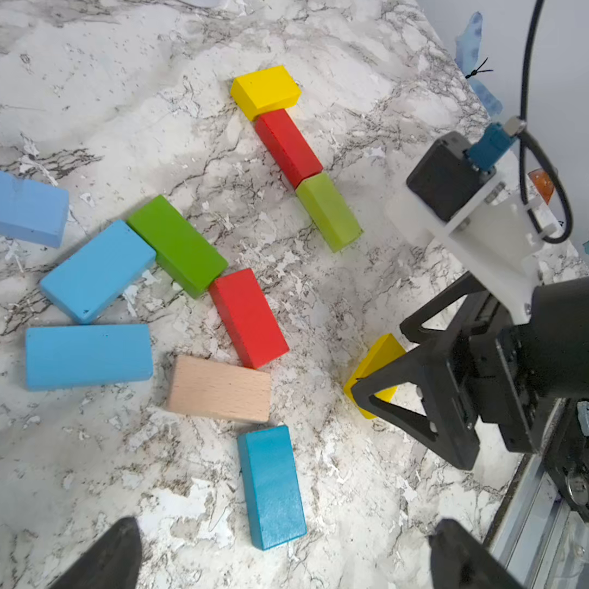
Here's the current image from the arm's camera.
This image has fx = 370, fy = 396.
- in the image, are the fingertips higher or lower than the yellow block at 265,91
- Lower.
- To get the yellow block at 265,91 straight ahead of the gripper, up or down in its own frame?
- Up.
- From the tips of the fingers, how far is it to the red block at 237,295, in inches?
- 6.4 in.
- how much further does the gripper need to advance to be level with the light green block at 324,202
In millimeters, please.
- 250 mm.
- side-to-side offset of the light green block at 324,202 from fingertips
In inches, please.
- Right by 1.3 in.
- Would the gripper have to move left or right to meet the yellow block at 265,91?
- Left.
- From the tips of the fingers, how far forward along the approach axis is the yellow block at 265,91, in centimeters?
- 29.8 cm.
